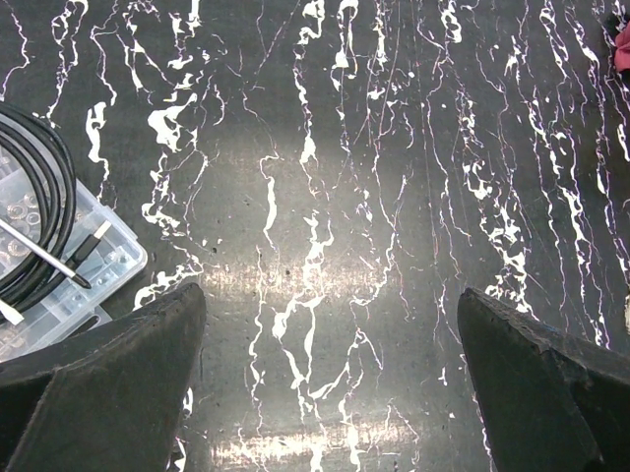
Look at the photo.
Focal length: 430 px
Find the distance between the spot at [226, 246] and the camera. In inches, please. Digits only.
14.1

How far into the scene is the spot at [478, 435], counting from the camera? In inches, please. Digits only.
15.0

What distance is the spot at [453, 177] from the camera at? In inches, please. Digits only.
17.2

Between the spot at [226, 246] and the spot at [478, 435], what's the distance? In inches, please. Digits only.
11.2

The spot at [522, 204] — depth? In inches, please. Digits only.
18.0

For this image, determine the depth of the spot at [379, 35]. In inches, please. Digits only.
17.9

